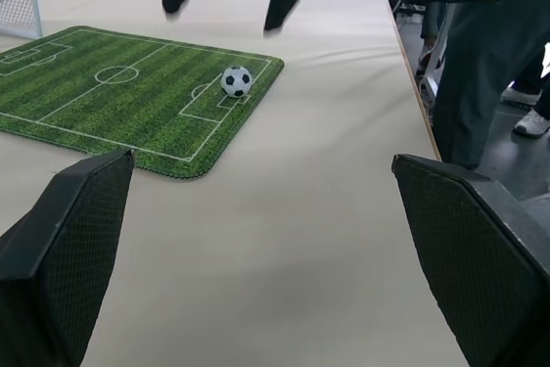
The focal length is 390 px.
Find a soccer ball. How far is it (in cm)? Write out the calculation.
Location: (238, 80)
Endpoints: (229, 96), (243, 68)
Size in pixels = sqrt((243 - 229)^2 + (96 - 68)^2) = 31 px
Real size: about 2.3 cm
Distance = focal length * real size / size in pixels = 390 * 2.3 / 31 = 28.9 cm
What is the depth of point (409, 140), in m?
0.25
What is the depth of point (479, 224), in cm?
6.7
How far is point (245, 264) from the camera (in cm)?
15.5
